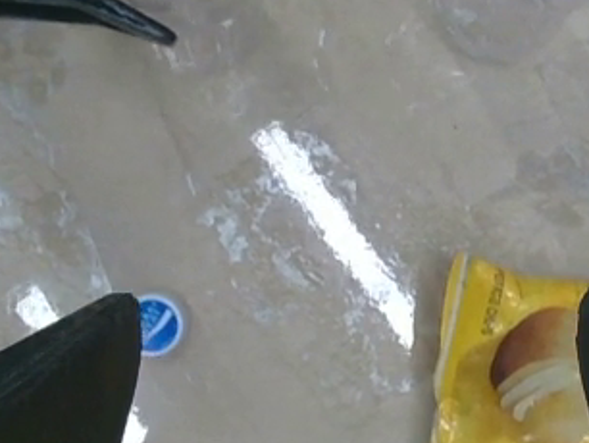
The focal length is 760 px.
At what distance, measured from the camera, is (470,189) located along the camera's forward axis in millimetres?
387

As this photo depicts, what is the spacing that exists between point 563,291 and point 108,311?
26.4cm

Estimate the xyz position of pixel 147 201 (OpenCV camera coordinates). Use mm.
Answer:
(-71, -10, 379)

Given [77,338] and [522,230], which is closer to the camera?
[77,338]

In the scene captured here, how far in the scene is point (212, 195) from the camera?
38.0 cm

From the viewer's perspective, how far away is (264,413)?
377mm

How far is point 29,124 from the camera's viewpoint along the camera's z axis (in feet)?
1.24

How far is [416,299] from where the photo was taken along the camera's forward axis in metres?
0.38

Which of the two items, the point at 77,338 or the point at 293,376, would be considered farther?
the point at 293,376

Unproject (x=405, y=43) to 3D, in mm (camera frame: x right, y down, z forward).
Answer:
(58, -92, 389)

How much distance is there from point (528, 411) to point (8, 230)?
0.877ft

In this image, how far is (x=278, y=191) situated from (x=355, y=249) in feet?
0.16

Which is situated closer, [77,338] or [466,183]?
[77,338]

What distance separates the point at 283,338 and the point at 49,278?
116 mm

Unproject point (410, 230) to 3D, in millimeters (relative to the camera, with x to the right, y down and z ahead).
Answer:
(60, 4, 385)

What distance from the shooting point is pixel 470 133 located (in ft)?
1.27

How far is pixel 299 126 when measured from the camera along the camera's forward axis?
0.38 metres

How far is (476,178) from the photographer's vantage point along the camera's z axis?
38.8 cm

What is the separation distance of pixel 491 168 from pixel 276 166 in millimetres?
112

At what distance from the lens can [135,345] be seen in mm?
151
